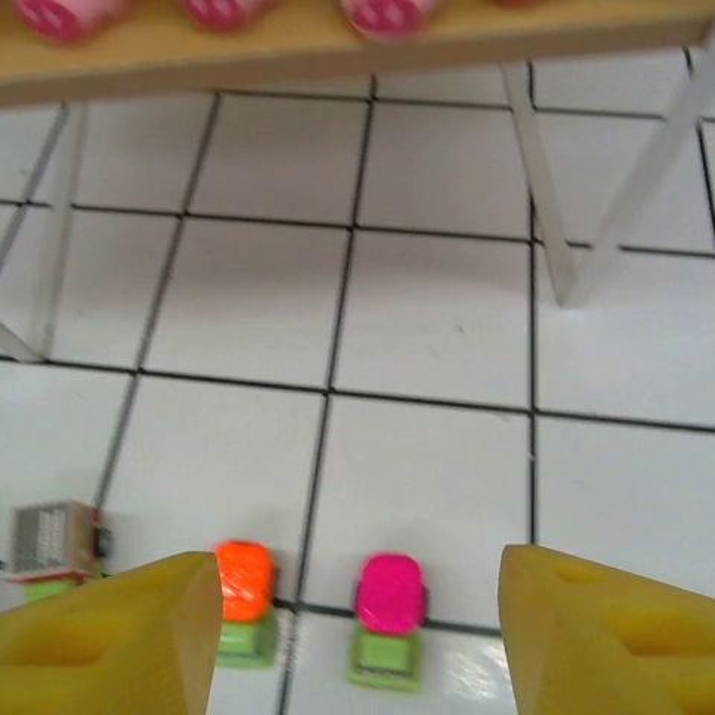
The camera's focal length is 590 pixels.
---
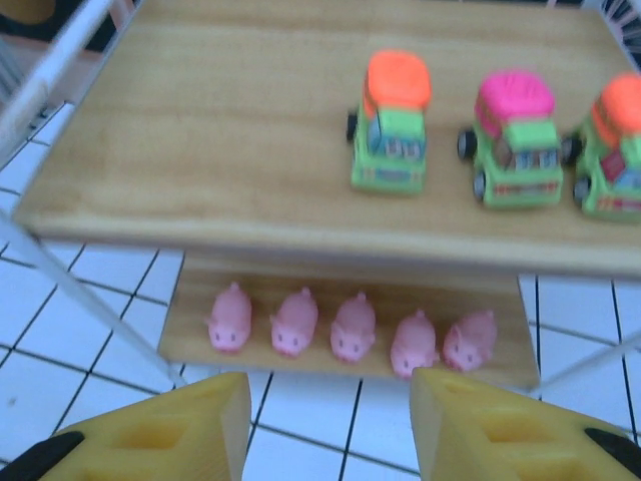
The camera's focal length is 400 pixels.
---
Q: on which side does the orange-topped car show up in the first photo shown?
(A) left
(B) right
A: (A) left
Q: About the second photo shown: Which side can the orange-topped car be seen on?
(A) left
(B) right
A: (B) right
